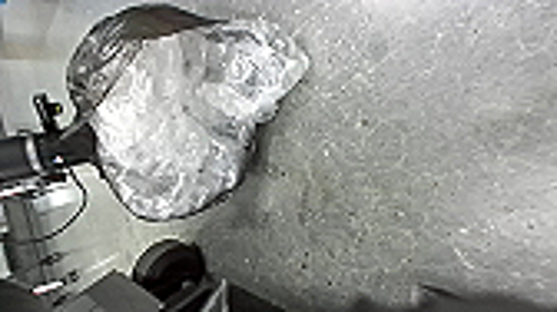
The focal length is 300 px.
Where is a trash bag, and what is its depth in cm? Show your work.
Location: (180, 78)
Edges: (80, 43), (247, 145)
Size in pixels = sqrt((247 - 80)^2 + (145 - 43)^2) = 196 px
Real size ≈ 22.6 cm
Depth = focal length * real size / size in pixels = 300 * 22.6 / 196 = 34.6 cm
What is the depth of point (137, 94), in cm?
33.4
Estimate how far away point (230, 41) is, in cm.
35.2
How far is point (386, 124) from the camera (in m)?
0.322
